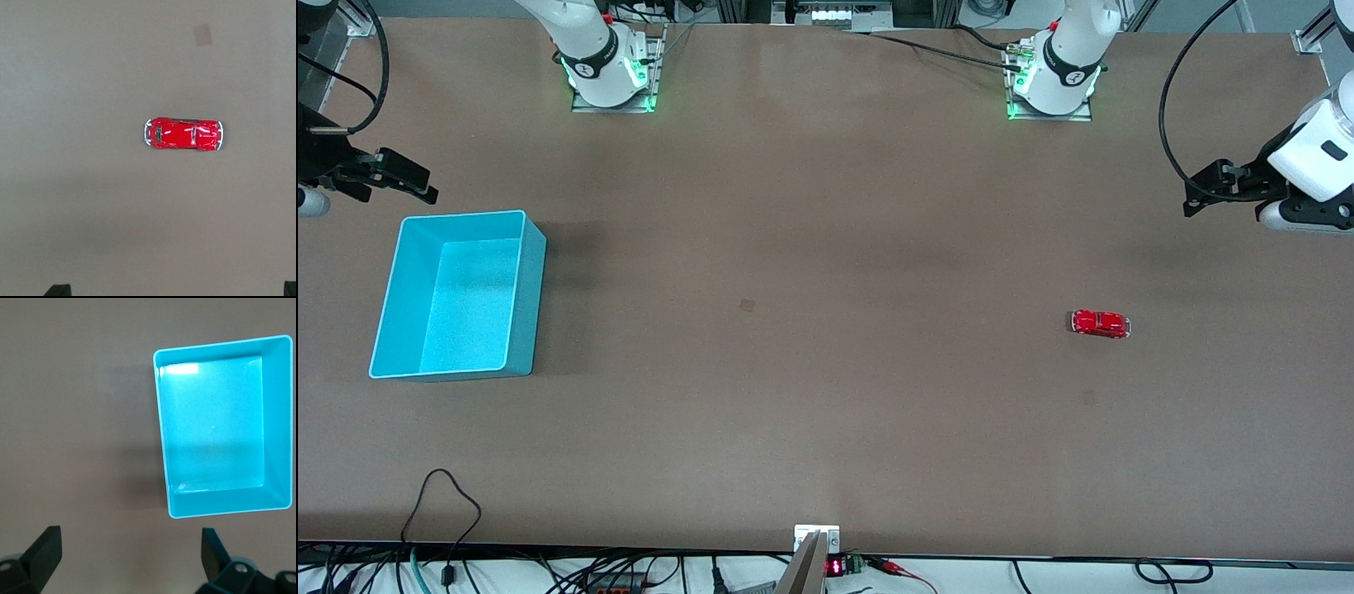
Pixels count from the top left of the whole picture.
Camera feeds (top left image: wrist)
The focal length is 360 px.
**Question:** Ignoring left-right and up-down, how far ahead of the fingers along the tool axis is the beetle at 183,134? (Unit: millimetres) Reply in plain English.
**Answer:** Ignoring sideways offset, the beetle at 183,134 is ahead of the fingertips along the approach axis by 349mm.

